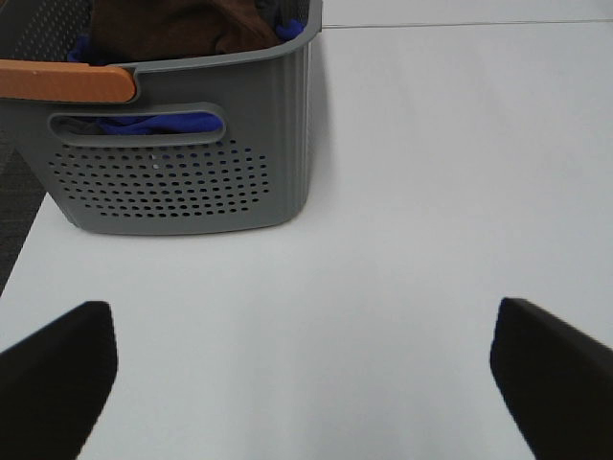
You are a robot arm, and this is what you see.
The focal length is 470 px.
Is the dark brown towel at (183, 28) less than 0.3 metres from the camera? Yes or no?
No
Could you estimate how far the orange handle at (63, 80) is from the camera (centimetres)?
Approximately 30.0 centimetres.
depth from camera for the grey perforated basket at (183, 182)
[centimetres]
Estimated at 39.1 centimetres.
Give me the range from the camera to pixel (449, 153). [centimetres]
I'd say 51.5 centimetres.
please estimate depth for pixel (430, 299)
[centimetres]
40.3 centimetres, roughly.
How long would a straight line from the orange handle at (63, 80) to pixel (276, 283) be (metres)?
About 0.226 metres, straight-line.
